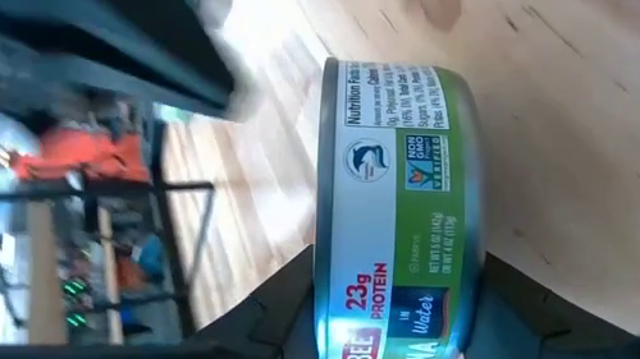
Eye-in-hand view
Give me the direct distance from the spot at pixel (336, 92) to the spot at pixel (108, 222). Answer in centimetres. ~416.2 centimetres.
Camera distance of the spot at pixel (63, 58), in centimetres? ~14.6 centimetres.
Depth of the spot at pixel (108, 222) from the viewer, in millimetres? ~3785 millimetres.
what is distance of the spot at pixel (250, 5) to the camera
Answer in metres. ~0.300 metres.
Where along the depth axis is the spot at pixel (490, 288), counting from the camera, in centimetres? ~7.5 centimetres.
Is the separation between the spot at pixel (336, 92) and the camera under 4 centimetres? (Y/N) N.
